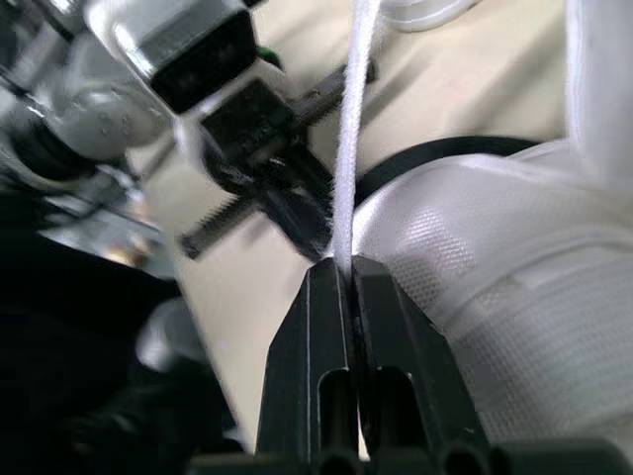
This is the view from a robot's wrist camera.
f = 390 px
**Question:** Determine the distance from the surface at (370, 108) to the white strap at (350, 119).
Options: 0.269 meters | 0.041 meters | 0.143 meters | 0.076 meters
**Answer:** 0.143 meters

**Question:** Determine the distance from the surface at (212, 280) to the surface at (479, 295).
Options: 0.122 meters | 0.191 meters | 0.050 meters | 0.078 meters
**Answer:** 0.191 meters

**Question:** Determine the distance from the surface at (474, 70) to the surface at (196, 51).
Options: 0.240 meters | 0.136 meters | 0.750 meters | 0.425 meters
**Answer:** 0.136 meters

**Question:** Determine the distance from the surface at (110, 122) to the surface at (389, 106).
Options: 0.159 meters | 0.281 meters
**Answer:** 0.159 meters

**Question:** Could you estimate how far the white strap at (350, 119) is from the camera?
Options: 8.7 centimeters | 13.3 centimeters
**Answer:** 8.7 centimeters

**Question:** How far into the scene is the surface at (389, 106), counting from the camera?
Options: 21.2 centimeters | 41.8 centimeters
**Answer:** 21.2 centimeters

